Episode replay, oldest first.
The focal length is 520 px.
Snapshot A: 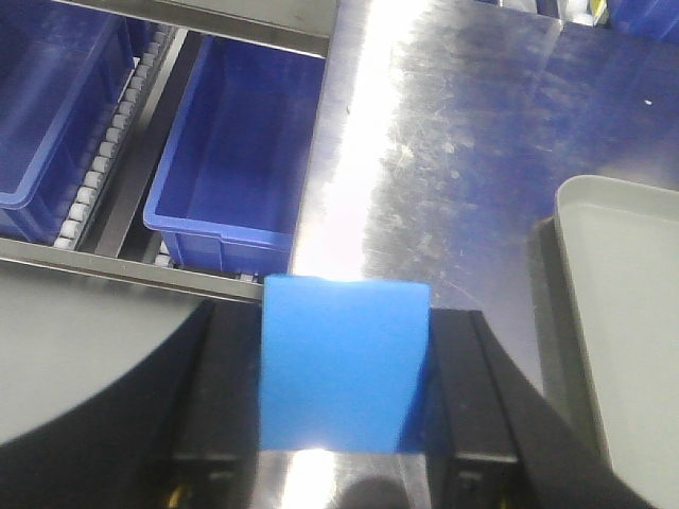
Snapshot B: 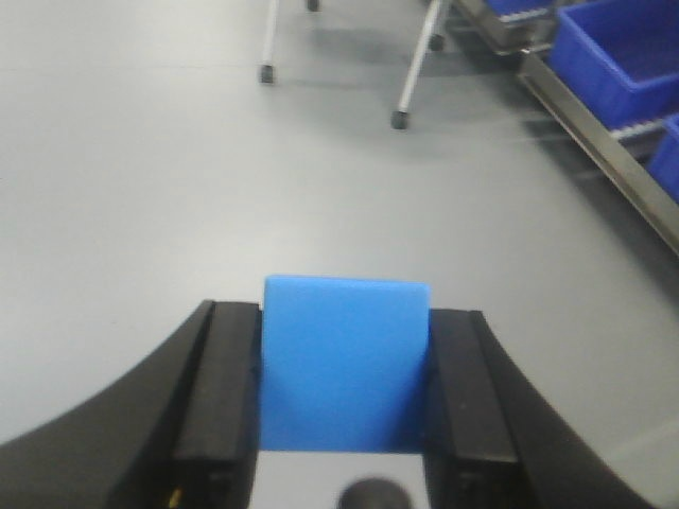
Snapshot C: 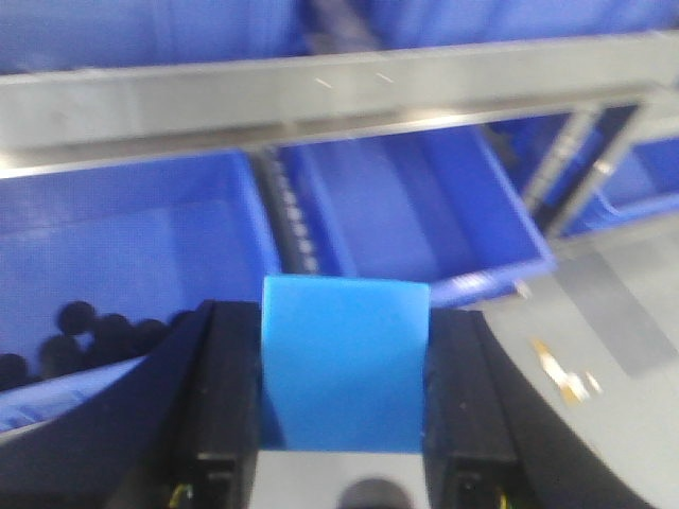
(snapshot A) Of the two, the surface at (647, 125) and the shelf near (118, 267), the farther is the shelf near (118, 267).
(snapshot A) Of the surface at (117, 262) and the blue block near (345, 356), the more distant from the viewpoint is the surface at (117, 262).
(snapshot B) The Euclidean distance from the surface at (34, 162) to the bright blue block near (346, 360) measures 60.6 inches.
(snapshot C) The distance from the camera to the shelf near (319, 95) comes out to 19.9 inches.
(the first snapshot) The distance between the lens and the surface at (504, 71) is 16.5 inches.
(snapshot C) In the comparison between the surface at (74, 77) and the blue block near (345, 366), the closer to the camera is the blue block near (345, 366).
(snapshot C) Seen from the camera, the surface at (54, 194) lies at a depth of 34.7 inches.
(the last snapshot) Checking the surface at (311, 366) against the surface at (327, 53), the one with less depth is the surface at (311, 366).
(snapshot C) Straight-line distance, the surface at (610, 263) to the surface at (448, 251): 20.5 inches.
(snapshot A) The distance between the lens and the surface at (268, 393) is 4.0 inches.
